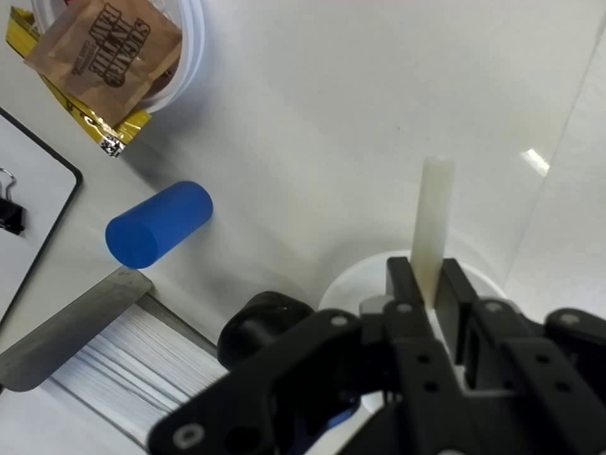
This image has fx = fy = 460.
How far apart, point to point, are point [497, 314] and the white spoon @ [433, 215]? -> 4.5 centimeters
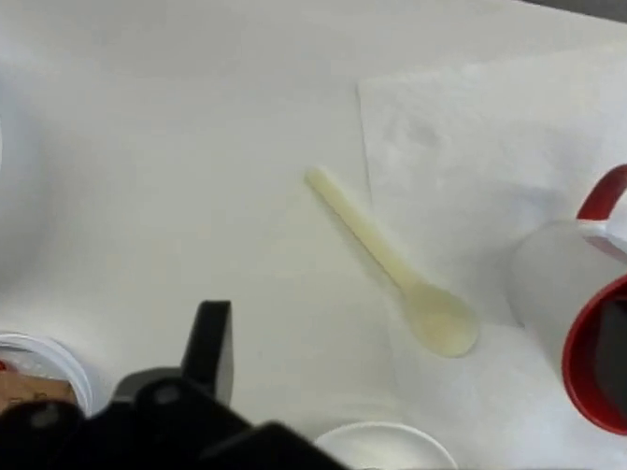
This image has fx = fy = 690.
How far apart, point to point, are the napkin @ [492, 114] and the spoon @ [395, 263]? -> 10.4 centimeters
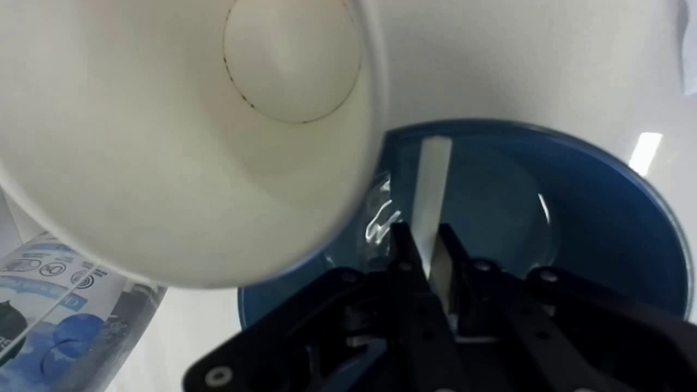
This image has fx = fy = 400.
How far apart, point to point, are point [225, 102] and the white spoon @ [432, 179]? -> 9.7 centimeters
